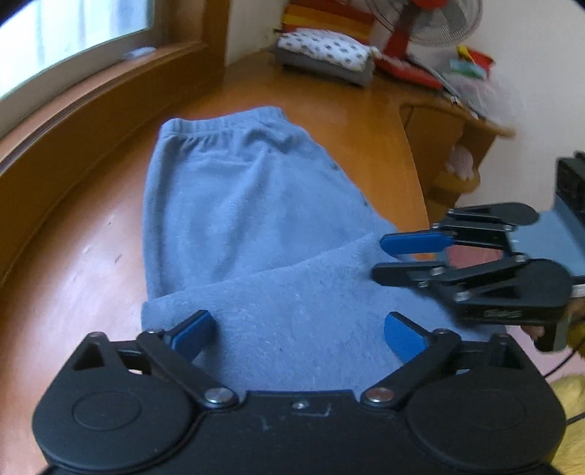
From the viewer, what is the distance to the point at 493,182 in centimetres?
124.8

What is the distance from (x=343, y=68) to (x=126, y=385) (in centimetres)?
63.9

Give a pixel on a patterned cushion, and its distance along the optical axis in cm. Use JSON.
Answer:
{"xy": [325, 50], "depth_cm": 47.0}

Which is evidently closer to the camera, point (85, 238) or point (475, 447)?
point (475, 447)

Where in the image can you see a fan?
[431, 22]

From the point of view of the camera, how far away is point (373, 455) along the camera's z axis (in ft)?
0.127

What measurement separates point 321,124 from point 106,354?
41.0cm

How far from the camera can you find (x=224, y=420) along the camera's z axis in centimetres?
4.7

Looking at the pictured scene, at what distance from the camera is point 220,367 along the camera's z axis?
0.433 feet

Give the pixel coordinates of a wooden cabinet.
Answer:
(449, 145)

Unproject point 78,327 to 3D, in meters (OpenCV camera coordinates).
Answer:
(-0.167, 0.062, 0.151)

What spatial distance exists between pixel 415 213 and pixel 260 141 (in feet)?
0.617

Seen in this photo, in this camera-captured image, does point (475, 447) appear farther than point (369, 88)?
No

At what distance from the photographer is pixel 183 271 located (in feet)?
0.602

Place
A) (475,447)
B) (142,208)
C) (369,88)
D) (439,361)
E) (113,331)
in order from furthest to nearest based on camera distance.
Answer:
(369,88) > (142,208) > (113,331) > (439,361) > (475,447)

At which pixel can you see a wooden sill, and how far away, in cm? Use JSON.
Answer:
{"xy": [95, 91], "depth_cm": 20.1}

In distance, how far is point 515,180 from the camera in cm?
117.9

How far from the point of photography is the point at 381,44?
31.84 inches

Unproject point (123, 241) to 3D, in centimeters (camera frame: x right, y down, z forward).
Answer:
(-15.4, -0.4, 20.7)

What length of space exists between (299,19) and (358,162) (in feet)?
2.651

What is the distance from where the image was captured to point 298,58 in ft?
1.647
